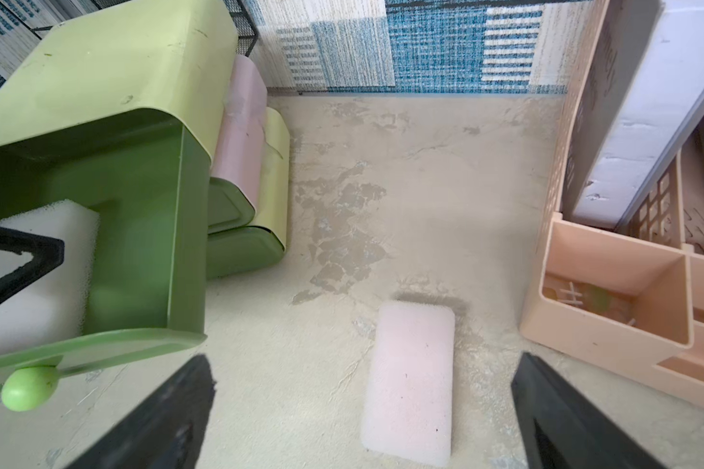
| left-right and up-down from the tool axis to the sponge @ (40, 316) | left: 22.4 centimetres / down: 8.1 centimetres |
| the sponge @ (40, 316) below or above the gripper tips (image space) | above |
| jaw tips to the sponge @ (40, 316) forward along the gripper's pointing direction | 10.1 centimetres |
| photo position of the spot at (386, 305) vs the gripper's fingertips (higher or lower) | higher |
